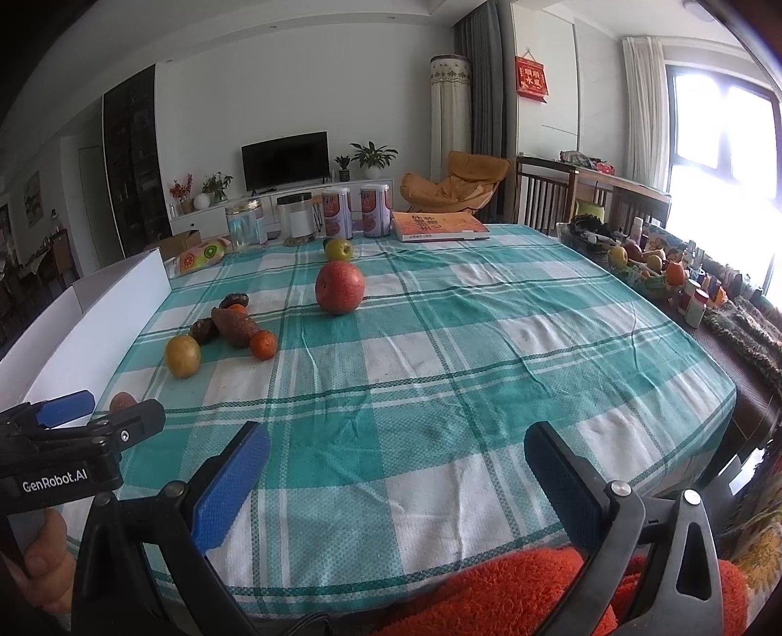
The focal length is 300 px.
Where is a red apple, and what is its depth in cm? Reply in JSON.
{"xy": [340, 281], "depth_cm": 35.2}
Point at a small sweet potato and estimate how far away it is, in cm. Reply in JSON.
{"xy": [237, 328], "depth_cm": 31.9}
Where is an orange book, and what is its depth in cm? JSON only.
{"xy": [411, 226], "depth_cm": 64.3}
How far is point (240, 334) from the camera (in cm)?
31.9
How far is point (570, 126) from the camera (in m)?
1.92
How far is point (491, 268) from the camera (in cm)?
50.0
